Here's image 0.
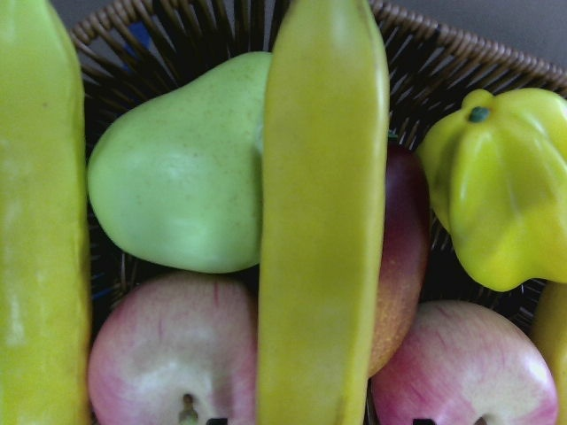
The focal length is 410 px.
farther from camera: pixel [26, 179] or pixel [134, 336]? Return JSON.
{"estimate": "pixel [134, 336]"}
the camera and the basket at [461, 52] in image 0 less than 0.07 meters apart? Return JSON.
{"estimate": false}
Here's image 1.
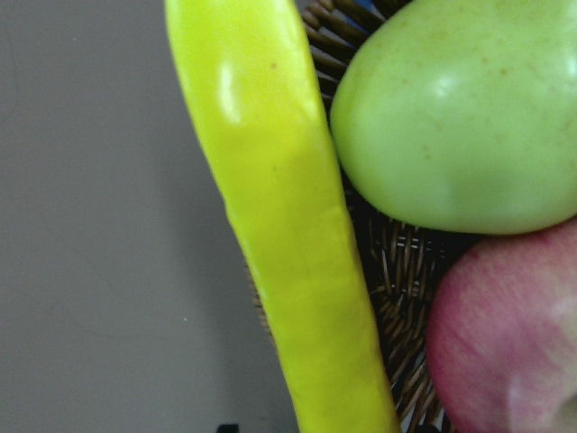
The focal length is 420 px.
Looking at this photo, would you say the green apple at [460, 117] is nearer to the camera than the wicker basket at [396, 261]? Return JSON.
{"estimate": true}
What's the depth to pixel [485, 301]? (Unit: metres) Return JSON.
{"estimate_m": 0.115}
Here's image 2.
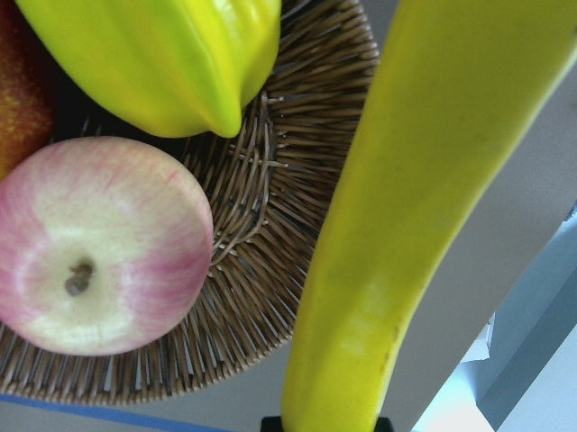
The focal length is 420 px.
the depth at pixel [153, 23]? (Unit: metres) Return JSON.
{"estimate_m": 0.110}
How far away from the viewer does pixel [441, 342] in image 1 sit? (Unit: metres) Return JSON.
{"estimate_m": 0.126}
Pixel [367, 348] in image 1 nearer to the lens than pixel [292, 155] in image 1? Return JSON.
{"estimate": false}
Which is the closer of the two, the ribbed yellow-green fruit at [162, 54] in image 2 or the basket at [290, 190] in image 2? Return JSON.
{"estimate": "ribbed yellow-green fruit"}
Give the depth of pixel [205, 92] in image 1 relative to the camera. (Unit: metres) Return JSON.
{"estimate_m": 0.106}
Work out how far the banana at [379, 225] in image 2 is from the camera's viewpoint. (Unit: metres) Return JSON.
{"estimate_m": 0.107}
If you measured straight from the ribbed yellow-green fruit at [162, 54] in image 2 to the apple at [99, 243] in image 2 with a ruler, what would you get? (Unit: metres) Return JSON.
{"estimate_m": 0.062}
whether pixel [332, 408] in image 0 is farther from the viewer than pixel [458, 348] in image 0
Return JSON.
{"estimate": false}
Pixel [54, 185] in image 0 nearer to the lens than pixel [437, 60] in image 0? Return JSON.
{"estimate": true}
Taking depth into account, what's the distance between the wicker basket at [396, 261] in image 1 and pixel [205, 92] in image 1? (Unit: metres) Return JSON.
{"estimate_m": 0.115}
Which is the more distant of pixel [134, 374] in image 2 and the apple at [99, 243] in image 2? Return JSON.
{"estimate": "pixel [134, 374] in image 2"}
